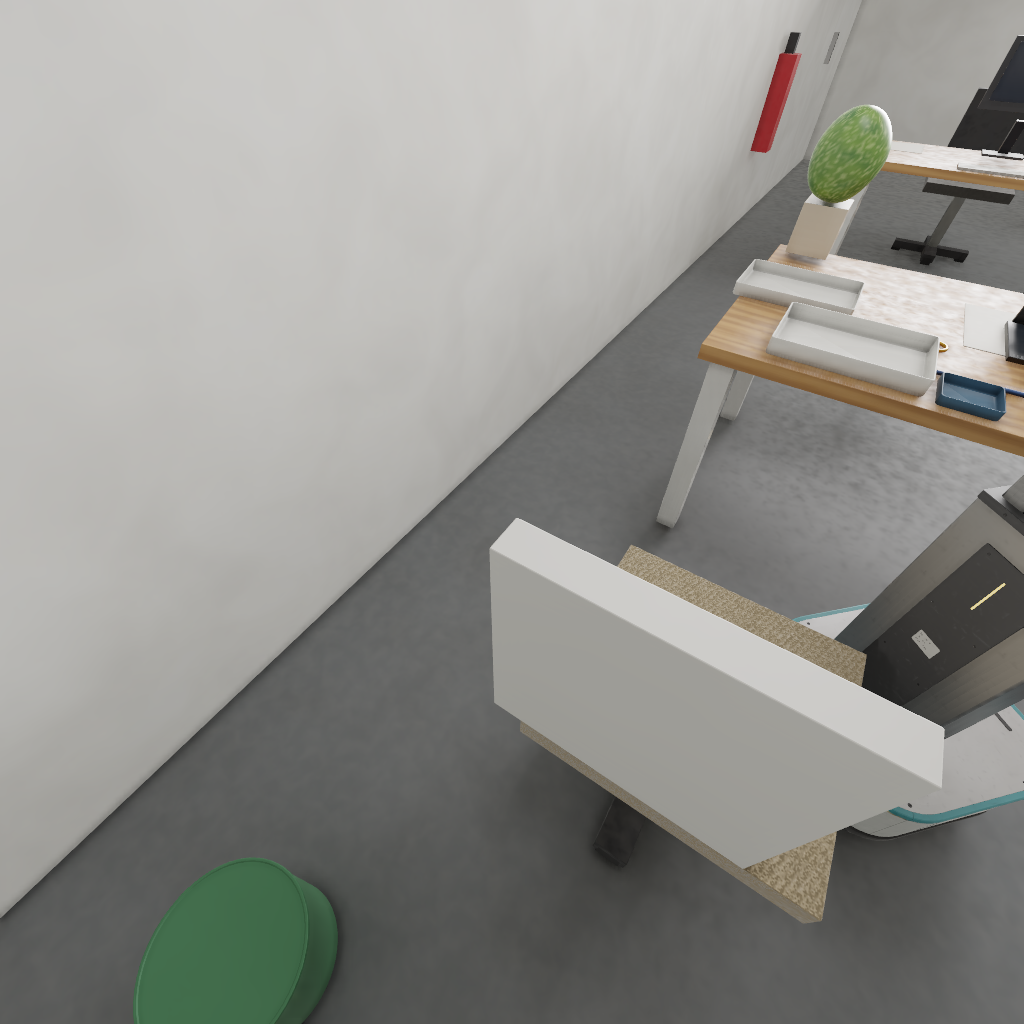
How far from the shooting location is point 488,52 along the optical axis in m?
1.24

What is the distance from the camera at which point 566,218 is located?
74.65 inches

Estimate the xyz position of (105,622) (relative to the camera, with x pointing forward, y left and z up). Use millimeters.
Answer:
(1013, 841, -228)

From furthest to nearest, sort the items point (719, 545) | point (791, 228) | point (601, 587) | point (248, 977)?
point (791, 228) > point (719, 545) > point (248, 977) > point (601, 587)

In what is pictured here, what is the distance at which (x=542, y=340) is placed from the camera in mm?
2151

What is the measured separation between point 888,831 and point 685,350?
2398 mm

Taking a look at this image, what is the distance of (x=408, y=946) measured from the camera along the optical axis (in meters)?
1.07

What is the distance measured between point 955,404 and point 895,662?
0.64 m

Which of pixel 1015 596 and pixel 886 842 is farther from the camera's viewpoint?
pixel 886 842

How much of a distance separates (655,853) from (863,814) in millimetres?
876

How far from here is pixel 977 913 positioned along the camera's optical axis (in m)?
1.12

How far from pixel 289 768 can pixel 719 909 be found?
110.6 cm

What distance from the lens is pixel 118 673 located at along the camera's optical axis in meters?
1.09

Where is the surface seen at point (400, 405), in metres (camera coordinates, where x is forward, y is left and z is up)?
(1.521, 0.346, 0.331)

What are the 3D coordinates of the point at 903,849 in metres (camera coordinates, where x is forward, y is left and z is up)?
(1.201, -0.960, -0.828)

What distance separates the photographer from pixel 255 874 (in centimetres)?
94.2

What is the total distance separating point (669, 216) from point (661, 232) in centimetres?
10.6

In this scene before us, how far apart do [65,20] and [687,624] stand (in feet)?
3.54

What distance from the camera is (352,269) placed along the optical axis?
45.91 inches

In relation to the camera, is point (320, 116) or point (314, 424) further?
point (314, 424)

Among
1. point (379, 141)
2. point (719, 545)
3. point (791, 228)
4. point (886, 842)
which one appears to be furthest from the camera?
point (791, 228)

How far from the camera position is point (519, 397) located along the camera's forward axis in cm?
219.1
